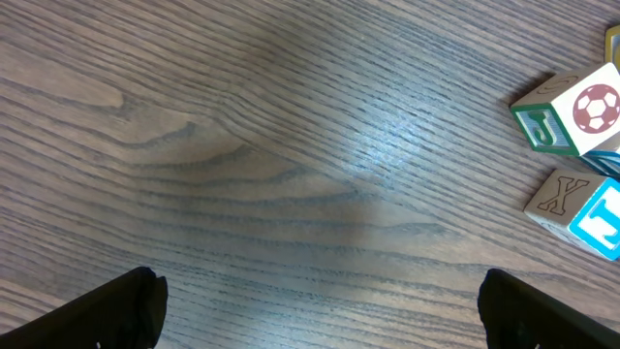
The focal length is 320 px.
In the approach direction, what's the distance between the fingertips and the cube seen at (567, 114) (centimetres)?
6.4 cm forward.

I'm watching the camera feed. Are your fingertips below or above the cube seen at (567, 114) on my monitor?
The fingertips appear below the cube seen at (567, 114) in the 2D image.

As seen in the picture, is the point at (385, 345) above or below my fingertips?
In the picture, the point at (385, 345) is below the fingertips.

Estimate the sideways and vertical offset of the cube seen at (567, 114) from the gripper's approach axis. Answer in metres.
It's 0.113 m right and 0.036 m up.

